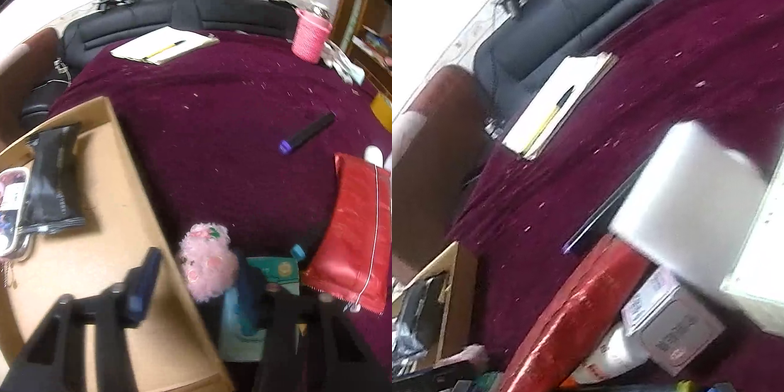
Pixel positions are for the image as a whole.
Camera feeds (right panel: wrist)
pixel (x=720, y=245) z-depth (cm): 21
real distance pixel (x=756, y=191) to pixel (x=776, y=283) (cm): 7
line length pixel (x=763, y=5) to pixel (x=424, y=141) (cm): 150
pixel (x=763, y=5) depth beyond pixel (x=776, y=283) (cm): 24
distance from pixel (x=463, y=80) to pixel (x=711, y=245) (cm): 193
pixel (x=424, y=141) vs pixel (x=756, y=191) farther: pixel (x=424, y=141)
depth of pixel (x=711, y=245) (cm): 21
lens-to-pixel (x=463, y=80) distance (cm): 194
